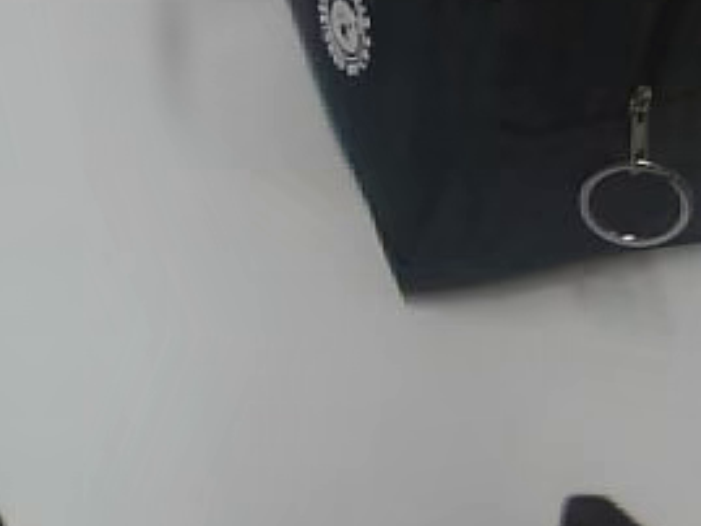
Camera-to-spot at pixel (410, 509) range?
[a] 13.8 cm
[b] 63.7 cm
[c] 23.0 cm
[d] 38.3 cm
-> [d] 38.3 cm
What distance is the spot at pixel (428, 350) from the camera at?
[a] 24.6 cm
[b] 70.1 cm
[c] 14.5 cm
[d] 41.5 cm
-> [d] 41.5 cm
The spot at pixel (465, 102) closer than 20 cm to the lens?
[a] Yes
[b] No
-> [b] No
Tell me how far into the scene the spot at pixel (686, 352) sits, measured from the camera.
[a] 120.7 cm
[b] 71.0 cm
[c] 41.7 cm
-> [c] 41.7 cm
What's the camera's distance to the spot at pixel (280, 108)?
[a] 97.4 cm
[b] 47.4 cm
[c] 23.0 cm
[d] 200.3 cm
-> [b] 47.4 cm
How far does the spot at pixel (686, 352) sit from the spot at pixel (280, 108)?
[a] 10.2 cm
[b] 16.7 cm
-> [b] 16.7 cm
